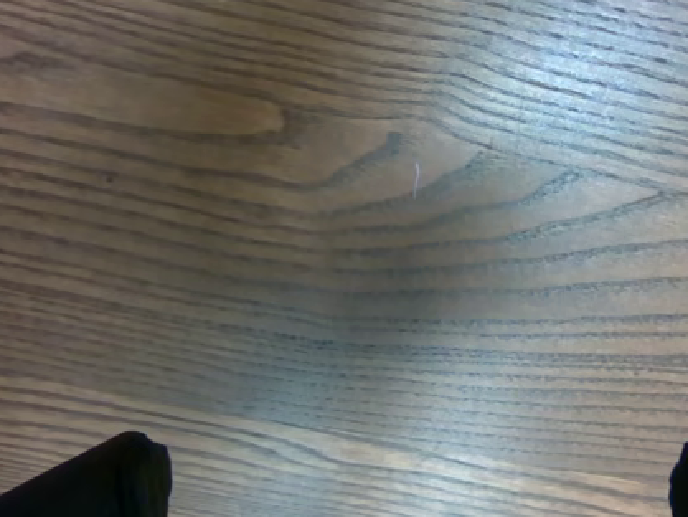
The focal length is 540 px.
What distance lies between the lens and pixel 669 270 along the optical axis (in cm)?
18.0

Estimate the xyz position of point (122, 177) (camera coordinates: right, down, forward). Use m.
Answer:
(-0.074, -0.027, 0.195)

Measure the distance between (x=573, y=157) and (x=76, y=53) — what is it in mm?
165

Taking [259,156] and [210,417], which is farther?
[210,417]

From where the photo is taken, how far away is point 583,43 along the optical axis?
0.163 m

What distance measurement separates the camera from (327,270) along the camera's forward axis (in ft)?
0.642

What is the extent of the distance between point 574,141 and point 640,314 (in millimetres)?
70

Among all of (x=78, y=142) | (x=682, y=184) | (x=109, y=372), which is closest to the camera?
(x=682, y=184)

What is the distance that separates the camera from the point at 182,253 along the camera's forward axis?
0.658ft

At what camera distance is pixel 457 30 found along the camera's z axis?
6.59 inches

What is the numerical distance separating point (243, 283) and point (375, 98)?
8.1 centimetres

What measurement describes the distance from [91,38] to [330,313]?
4.64 inches

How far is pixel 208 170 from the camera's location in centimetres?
19.0

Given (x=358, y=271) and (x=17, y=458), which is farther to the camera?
(x=17, y=458)

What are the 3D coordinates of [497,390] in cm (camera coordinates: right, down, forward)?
(6.0, 5.2, 20.2)

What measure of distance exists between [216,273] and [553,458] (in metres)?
0.152

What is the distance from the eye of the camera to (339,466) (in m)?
0.221

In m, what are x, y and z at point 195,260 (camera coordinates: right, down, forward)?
(-0.052, 0.001, 0.201)

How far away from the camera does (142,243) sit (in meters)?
0.201

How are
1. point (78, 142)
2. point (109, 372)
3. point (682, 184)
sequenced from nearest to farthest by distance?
point (682, 184) < point (78, 142) < point (109, 372)

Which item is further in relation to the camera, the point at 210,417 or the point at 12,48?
the point at 210,417

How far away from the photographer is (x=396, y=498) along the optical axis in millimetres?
223

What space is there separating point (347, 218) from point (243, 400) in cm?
8.5
